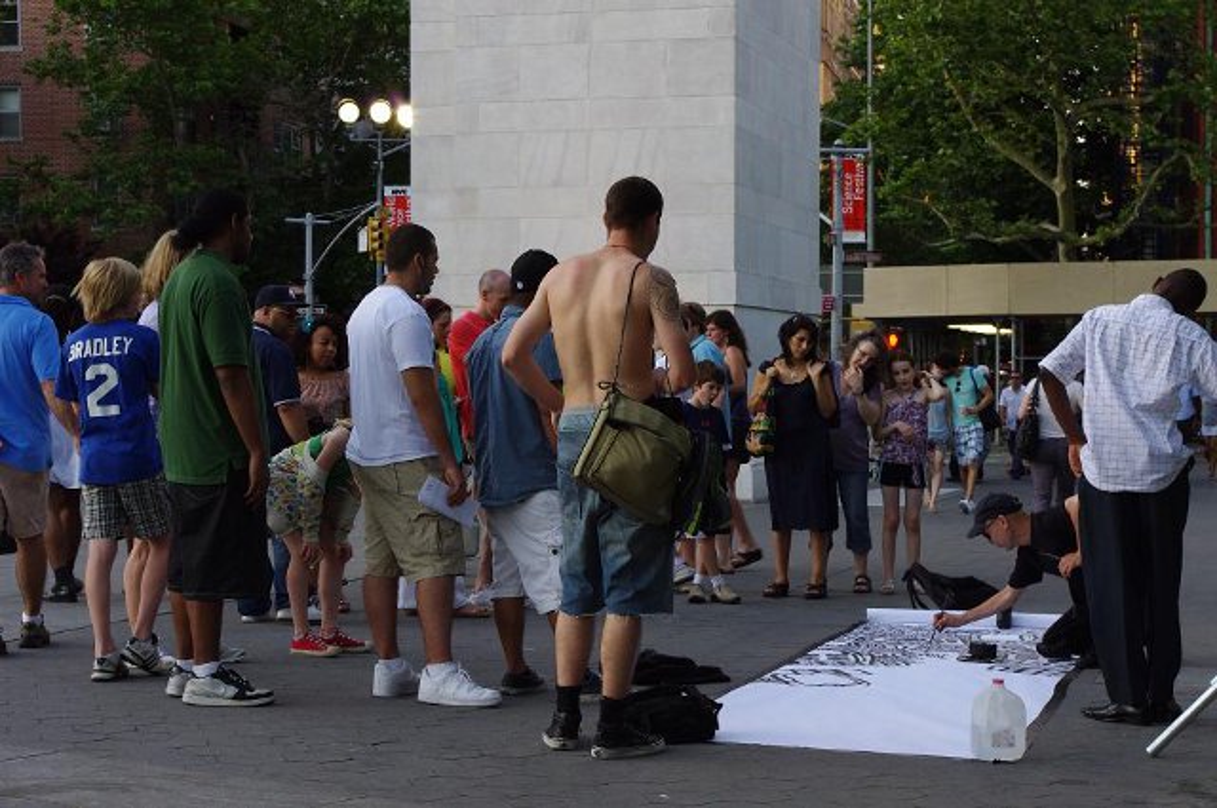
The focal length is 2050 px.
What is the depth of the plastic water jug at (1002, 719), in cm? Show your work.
Edge pixels: (997, 676), (997, 762)
Physical size ≈ 31.0 cm
Apparent size = 762 - 676 = 86 px
Distance = focal length * physical size / apparent size = 2050 * 31.0 / 86 = 739.0 cm
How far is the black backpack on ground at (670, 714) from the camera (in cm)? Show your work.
Edge pixels: (630, 705), (721, 705)
Physical size ≈ 34.8 cm
Apparent size = 721 - 630 = 91 px
Distance = focal length * physical size / apparent size = 2050 * 34.8 / 91 = 784.0 cm
